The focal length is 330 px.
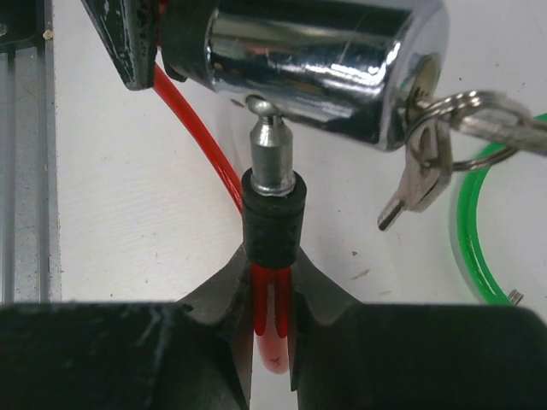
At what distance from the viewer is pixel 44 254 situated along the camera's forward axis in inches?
10.73

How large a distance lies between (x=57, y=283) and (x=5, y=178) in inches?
4.39

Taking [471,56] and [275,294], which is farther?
[471,56]

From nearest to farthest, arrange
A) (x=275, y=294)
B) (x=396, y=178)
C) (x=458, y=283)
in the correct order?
(x=275, y=294), (x=458, y=283), (x=396, y=178)

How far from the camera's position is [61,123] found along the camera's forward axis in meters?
0.299

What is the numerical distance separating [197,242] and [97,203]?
93mm

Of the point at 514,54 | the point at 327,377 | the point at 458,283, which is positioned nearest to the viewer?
the point at 327,377

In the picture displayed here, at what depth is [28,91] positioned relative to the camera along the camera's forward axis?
12.35 inches

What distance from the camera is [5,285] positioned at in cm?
26.8

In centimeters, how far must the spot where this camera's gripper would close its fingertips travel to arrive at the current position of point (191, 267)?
13.0

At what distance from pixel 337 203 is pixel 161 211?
14.3cm

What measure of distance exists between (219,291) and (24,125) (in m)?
0.323

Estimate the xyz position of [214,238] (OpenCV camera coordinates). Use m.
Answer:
(-0.048, 0.025, 0.264)

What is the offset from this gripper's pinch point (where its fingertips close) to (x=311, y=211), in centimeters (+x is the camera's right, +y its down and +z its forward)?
(3.1, -1.4, 11.6)

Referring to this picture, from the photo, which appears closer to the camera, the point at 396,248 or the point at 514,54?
the point at 396,248

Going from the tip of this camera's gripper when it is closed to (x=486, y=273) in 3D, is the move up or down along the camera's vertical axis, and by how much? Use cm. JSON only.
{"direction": "down", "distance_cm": 2.8}

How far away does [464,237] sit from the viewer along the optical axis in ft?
0.779

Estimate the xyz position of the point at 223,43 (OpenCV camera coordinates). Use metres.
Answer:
(-0.010, -0.033, 0.067)

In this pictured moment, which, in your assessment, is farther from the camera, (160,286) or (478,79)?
(478,79)

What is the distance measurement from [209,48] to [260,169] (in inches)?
1.09

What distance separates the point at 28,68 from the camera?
12.63 inches

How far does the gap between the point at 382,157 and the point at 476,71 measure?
11.9 cm

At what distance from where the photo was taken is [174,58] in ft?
0.257

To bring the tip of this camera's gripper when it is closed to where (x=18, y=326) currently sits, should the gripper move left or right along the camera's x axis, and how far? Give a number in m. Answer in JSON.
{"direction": "left", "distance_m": 0.024}

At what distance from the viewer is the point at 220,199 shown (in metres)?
0.272

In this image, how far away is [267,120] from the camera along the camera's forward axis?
0.071 metres

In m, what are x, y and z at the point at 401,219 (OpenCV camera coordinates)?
(0.099, 0.010, 0.259)
